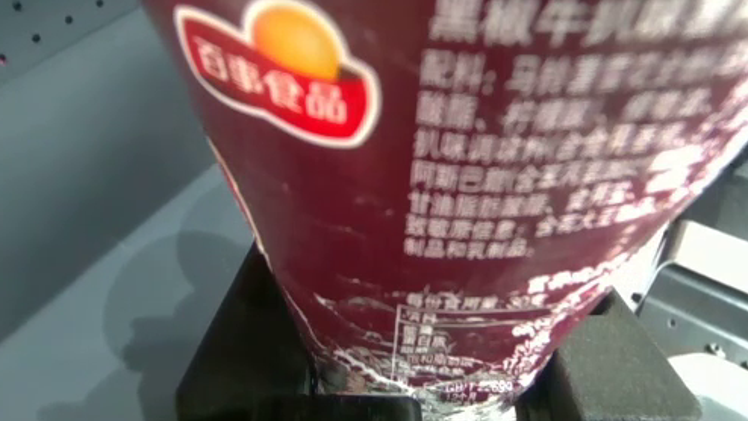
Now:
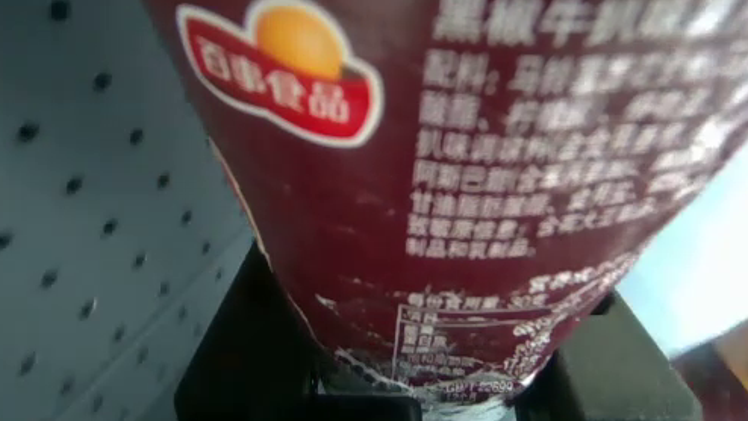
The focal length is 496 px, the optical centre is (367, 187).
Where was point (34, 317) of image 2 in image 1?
out of view
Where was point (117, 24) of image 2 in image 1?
out of view
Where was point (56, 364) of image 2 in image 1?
out of view
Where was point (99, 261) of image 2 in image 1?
out of view
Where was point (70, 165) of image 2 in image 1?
out of view
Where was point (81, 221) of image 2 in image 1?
out of view
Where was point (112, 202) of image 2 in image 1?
out of view
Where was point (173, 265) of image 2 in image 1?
out of view
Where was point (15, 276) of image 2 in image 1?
out of view
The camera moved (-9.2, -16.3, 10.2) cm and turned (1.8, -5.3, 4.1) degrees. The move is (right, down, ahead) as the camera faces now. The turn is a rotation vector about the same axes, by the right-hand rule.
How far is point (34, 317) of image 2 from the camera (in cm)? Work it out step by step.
In image 1: out of view, so can't triangulate
Depth ≈ 16.3 cm
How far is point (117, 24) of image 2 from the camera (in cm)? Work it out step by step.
In image 1: out of view, so can't triangulate
Depth ≈ 14.3 cm
